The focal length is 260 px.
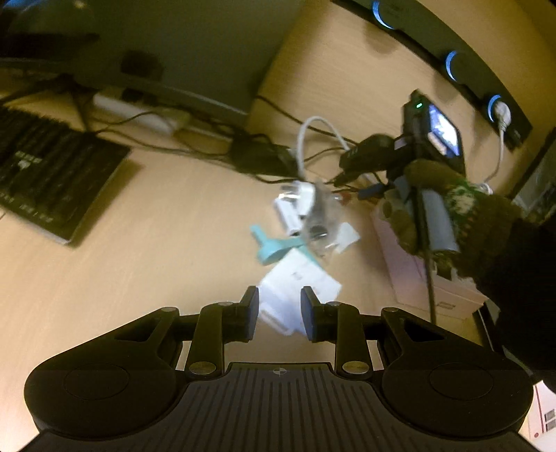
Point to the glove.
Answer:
(462,208)

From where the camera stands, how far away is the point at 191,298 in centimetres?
21.4

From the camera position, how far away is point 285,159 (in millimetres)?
395

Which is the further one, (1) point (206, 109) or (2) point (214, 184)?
(2) point (214, 184)

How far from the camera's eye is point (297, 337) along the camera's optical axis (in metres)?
0.233

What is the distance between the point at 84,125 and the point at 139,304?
0.293 metres

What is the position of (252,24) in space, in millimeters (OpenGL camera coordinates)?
(-30, 223, -216)

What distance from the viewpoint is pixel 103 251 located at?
199 millimetres

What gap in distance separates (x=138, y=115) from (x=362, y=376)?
1.437ft

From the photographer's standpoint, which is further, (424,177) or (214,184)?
(214,184)

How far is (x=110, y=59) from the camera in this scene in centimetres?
22.1

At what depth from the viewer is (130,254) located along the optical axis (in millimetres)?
213

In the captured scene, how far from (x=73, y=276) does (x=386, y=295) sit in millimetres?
368

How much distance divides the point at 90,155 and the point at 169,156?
0.132m

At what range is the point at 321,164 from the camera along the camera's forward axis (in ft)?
1.570

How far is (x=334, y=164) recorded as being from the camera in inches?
18.78

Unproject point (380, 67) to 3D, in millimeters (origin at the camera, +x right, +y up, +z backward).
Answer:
(167, 272, -348)

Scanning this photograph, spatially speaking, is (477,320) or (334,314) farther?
(477,320)
